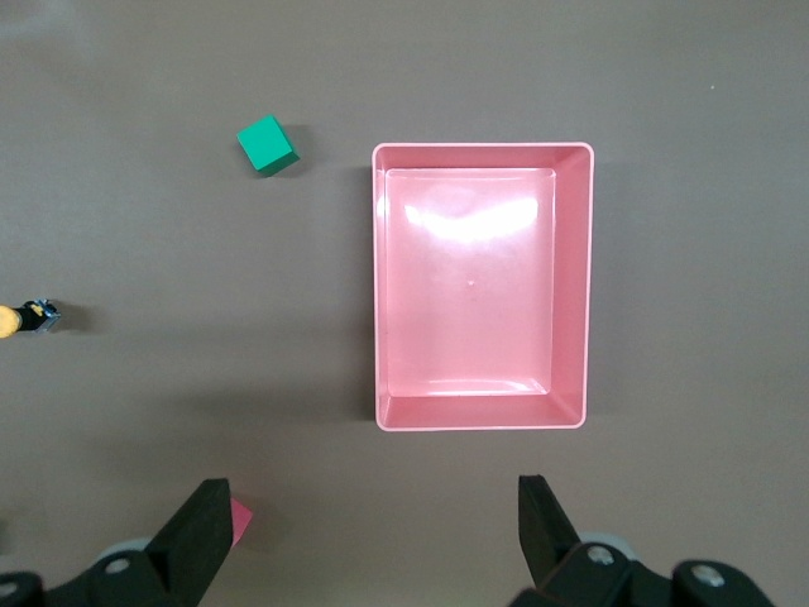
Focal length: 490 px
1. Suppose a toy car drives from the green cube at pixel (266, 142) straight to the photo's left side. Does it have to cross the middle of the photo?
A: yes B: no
B: no
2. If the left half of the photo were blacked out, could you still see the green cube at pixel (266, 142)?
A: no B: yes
A: no
